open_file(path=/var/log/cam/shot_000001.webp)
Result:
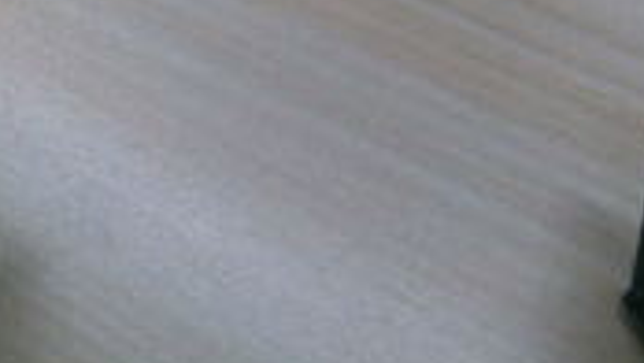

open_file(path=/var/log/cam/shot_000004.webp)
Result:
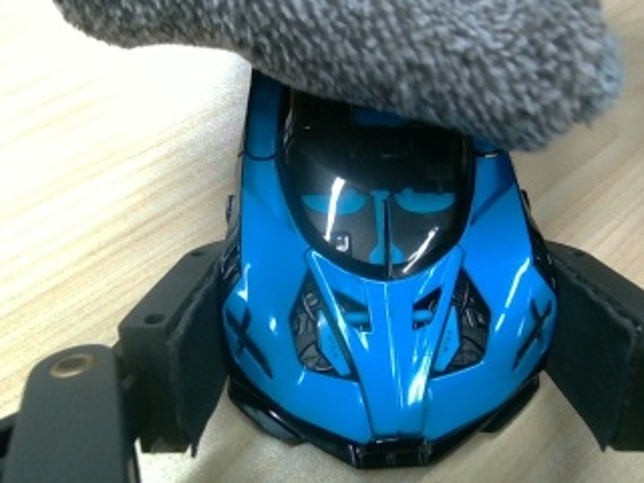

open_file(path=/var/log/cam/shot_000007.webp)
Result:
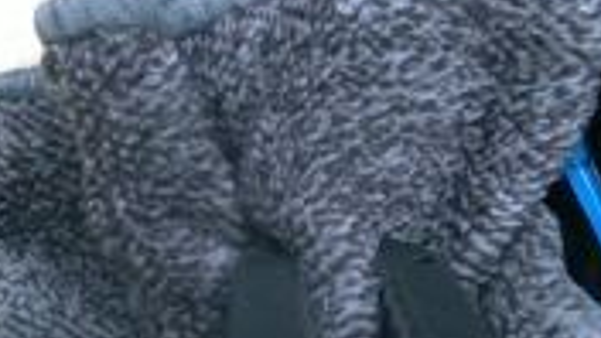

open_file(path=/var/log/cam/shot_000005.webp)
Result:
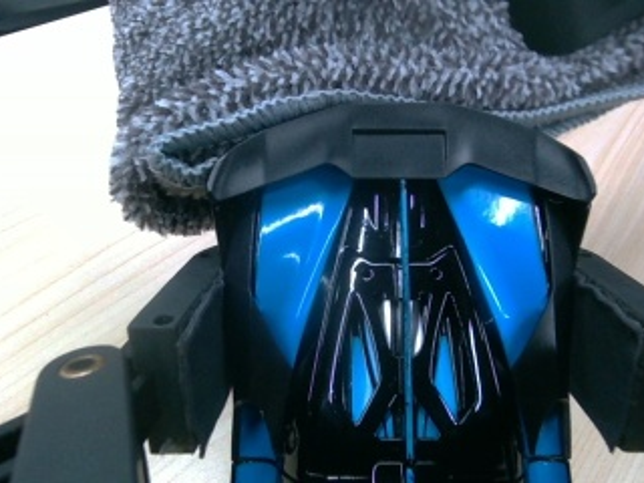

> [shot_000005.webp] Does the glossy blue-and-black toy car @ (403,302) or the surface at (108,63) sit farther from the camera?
the surface at (108,63)
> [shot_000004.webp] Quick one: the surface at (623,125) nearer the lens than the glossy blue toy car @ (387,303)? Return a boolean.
false
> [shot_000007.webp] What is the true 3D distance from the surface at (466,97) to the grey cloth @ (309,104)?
approx. 0.021 meters
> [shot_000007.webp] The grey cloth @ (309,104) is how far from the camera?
approx. 0.096 meters
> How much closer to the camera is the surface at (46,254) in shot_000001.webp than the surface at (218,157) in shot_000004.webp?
0.031 meters
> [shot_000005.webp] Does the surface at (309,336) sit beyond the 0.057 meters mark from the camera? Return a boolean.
true
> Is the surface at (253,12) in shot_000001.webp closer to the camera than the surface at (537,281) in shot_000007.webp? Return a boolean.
false
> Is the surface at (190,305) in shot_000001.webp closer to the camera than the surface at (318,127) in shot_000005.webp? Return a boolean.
false
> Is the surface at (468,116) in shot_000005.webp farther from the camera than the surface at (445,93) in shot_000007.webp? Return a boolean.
false
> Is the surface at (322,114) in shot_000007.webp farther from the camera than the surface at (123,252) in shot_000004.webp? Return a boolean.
false
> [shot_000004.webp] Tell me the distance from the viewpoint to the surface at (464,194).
approx. 0.081 meters
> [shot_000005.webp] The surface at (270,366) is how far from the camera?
approx. 0.075 meters
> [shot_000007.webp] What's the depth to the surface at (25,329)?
approx. 0.092 meters
